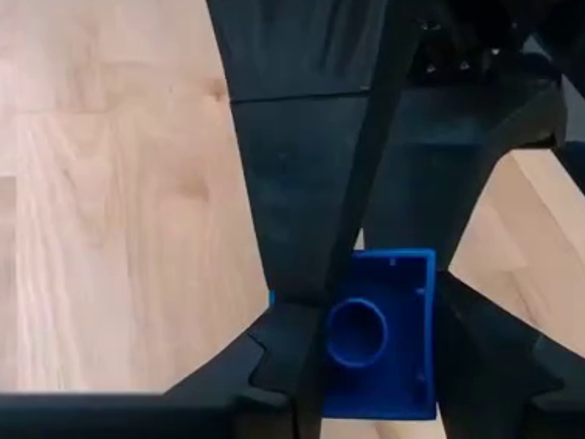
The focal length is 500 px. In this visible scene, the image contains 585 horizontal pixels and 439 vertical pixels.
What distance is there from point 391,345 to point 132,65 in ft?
0.97

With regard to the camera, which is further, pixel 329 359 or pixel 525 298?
pixel 525 298

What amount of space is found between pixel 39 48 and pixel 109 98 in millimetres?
57

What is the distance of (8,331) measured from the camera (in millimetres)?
215

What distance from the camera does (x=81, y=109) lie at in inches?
11.68

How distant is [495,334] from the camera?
0.07m

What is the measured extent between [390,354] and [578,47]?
97.47 inches

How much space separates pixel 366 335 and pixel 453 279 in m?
0.02

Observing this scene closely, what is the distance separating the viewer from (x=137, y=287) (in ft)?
0.79

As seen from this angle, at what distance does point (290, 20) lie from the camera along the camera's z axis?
0.09 m

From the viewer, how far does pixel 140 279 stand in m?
0.24

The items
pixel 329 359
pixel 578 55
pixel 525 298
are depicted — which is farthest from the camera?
pixel 578 55

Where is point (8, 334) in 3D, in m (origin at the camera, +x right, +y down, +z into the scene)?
(-0.116, 0.047, 0.214)

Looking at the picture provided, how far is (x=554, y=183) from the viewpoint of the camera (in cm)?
36.7

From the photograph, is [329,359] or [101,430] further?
[329,359]

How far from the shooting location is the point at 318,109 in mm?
86

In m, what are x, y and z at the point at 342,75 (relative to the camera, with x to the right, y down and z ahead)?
(0.009, -0.024, 0.084)
